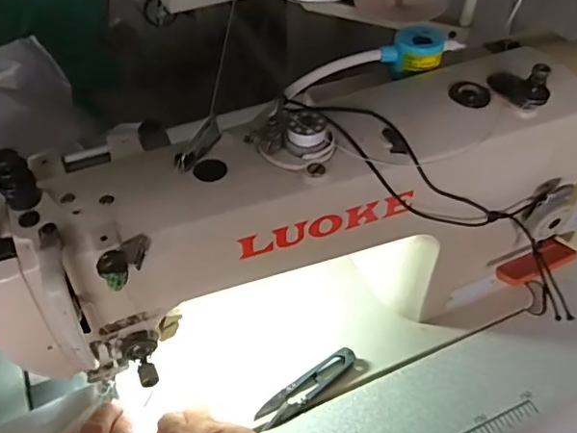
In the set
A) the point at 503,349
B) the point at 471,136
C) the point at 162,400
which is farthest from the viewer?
the point at 503,349

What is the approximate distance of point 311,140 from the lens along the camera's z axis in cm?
34.6

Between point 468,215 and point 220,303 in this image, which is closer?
point 468,215

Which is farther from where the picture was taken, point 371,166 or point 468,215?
point 468,215

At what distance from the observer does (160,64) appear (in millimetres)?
2179

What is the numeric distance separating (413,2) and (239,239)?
23.04 inches

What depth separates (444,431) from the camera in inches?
17.96

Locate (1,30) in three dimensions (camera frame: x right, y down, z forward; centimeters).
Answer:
(-116.5, -75.5, 221.4)

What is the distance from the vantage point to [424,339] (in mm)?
516

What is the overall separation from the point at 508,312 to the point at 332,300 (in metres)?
0.176

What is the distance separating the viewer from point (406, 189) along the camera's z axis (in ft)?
1.217

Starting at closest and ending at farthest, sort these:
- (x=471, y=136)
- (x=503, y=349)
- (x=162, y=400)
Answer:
(x=471, y=136), (x=162, y=400), (x=503, y=349)

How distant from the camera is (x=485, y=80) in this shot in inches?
16.72

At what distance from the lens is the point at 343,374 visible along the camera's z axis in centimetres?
48.6

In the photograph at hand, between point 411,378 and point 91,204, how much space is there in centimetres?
32.0

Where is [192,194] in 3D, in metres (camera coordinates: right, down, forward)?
(-0.058, -0.013, 0.328)

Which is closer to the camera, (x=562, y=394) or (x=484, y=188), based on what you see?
(x=484, y=188)

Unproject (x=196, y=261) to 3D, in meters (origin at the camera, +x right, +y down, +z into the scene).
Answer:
(-0.058, 0.028, 0.338)

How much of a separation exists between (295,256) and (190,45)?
1974mm

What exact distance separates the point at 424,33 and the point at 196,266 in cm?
26.9

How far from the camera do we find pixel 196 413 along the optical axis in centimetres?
40.8

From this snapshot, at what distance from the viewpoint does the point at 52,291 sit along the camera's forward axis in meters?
0.272

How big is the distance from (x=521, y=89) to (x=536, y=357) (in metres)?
0.262
